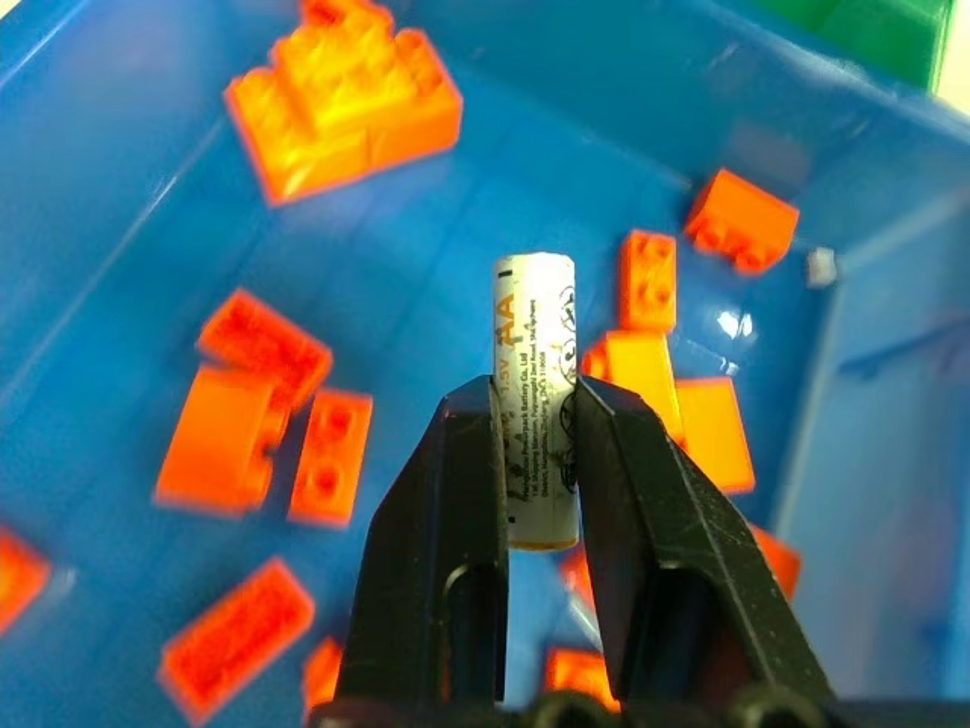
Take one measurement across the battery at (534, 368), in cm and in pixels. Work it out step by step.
True size: about 4.9 cm
Endpoints: (534, 254), (536, 549)
Apparent size = sqrt((536 - 534)^2 + (549 - 254)^2) = 295 px
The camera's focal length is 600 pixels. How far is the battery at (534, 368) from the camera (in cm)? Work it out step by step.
Depth = focal length * true size / apparent size = 600 * 4.9 / 295 = 10.0 cm
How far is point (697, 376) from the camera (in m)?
0.187
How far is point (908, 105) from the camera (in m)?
0.163
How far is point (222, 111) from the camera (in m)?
0.182
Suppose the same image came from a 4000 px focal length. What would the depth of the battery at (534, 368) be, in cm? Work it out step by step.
Depth = focal length * true size / apparent size = 4000 * 4.9 / 295 = 66.4 cm
